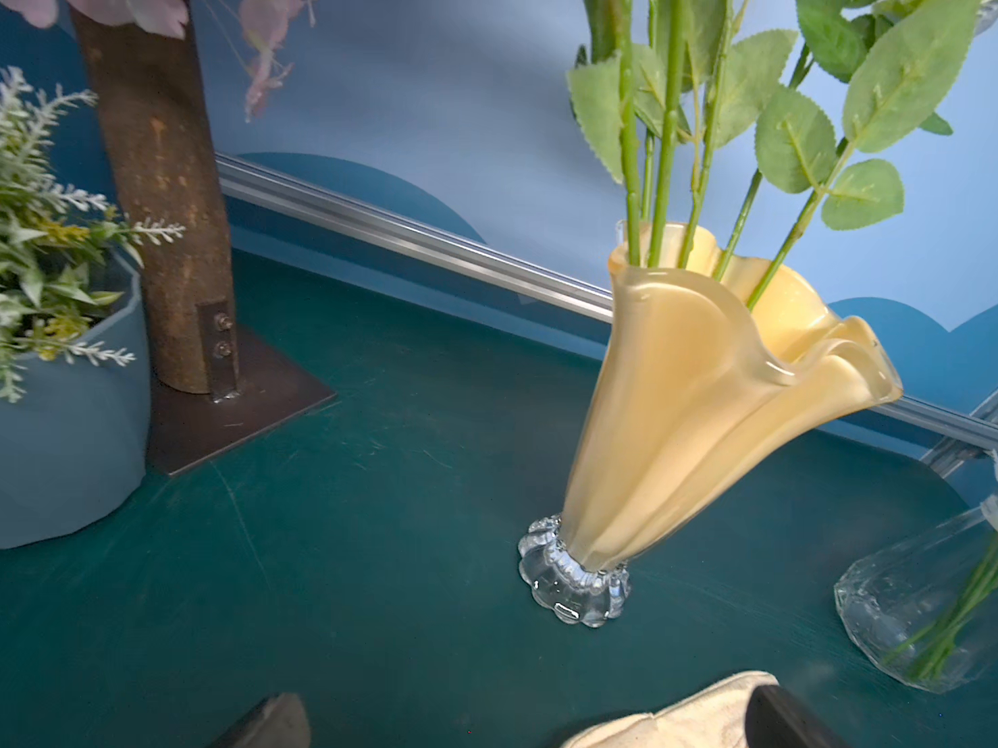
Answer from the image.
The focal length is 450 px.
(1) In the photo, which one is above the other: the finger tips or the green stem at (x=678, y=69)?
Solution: In the photo, the green stem at (x=678, y=69) is above the finger tips.
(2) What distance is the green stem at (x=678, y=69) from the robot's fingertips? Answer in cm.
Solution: My estimate: 23.5 centimeters.
